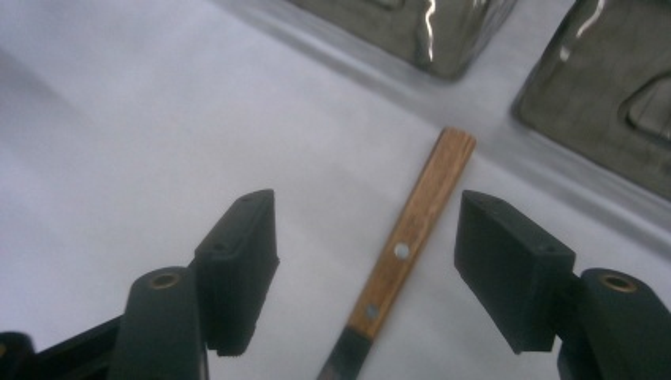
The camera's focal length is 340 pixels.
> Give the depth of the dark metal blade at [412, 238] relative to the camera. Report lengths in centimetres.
14.1 cm
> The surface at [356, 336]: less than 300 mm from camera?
yes
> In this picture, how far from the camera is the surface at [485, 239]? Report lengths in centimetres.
8.7 cm
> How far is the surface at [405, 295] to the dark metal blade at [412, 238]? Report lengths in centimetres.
2.5 cm
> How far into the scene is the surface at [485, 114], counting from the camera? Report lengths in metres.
0.170 m
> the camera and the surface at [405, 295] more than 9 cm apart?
yes
